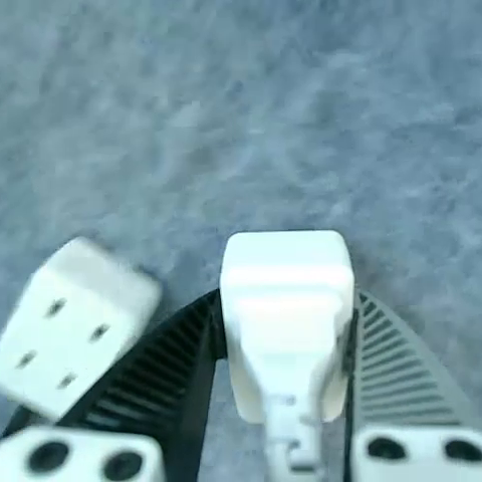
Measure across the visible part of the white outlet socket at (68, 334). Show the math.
Physical size ~ 5.1 cm
Edge pixels: (25, 405), (115, 258)
Apparent size = sqrt((115 - 25)**2 + (405 - 258)**2) = 172 px
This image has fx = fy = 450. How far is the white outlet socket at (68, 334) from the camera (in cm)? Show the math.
Distance = focal length * physical size / apparent size = 450 * 5.1 / 172 = 13.3 cm
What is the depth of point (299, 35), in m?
0.110
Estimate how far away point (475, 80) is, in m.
0.108
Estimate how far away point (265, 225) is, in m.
0.125
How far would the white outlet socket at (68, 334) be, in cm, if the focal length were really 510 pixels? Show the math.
Distance = focal length * physical size / apparent size = 510 * 5.1 / 172 = 15.1 cm
